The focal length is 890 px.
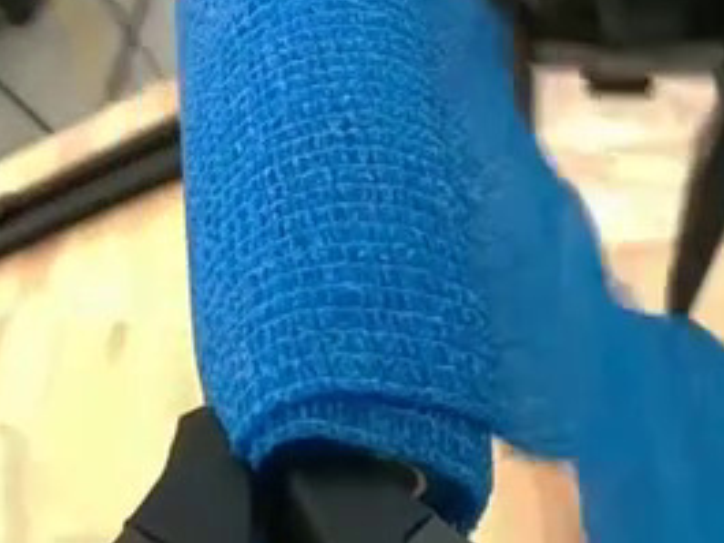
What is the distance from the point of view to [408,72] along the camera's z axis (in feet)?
0.388

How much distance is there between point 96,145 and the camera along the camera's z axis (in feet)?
2.726

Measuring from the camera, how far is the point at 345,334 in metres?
0.095

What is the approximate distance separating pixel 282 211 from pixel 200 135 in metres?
0.023

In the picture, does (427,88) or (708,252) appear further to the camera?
(708,252)

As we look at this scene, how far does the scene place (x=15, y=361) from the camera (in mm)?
663

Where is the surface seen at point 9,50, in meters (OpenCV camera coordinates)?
(-1.638, -1.043, 3.934)

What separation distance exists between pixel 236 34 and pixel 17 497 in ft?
1.682

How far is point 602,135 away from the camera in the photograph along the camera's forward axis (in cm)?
54.6

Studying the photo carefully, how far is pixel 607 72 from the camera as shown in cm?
30.0

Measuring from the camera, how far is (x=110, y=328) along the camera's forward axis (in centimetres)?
63.3

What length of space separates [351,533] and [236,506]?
1.0 centimetres

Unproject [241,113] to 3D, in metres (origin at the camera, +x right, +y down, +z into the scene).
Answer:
(-0.016, -0.020, 0.115)

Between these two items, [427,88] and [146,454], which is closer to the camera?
[427,88]

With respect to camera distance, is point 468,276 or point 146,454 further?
point 146,454

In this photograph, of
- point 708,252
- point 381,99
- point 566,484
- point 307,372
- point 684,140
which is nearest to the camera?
point 307,372

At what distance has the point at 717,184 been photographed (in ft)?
0.928

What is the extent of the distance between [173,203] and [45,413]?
20.6 centimetres

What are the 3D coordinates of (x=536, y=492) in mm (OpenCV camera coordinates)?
(74, 97, 409)

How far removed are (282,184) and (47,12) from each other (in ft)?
14.161

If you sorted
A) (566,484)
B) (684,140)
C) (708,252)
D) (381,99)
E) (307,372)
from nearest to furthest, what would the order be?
(307,372) < (381,99) < (708,252) < (566,484) < (684,140)

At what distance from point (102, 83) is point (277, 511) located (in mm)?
3283

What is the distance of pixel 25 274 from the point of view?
74.7 cm
